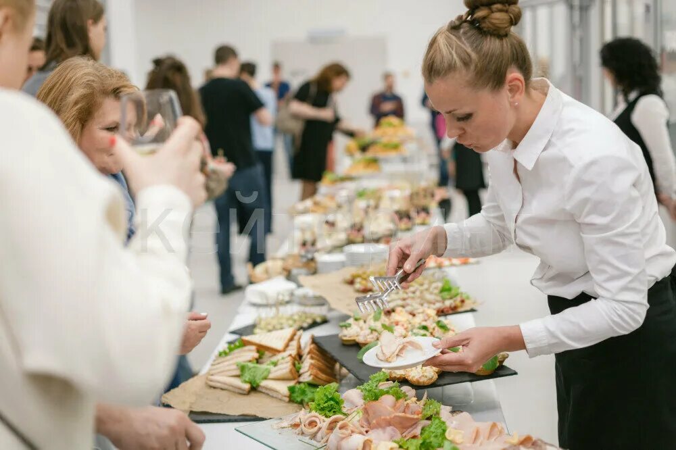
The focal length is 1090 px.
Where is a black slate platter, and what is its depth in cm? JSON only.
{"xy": [368, 371], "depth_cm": 219.8}
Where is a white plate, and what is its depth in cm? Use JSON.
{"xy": [407, 355], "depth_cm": 208.5}
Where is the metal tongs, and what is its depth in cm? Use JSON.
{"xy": [382, 290], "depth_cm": 226.5}
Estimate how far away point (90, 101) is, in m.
2.145
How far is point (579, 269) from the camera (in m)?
2.025
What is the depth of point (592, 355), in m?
2.106
